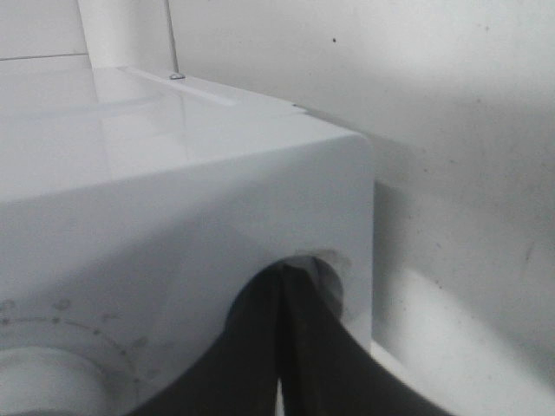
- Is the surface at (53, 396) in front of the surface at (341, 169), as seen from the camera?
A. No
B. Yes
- B. Yes
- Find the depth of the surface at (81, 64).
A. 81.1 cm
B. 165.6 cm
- A. 81.1 cm
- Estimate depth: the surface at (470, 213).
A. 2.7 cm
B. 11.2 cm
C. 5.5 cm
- B. 11.2 cm
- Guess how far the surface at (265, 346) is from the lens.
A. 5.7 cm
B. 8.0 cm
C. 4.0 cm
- B. 8.0 cm
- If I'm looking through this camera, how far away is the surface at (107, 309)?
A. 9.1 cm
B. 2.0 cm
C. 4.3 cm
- A. 9.1 cm
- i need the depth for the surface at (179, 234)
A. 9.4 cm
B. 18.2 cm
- A. 9.4 cm
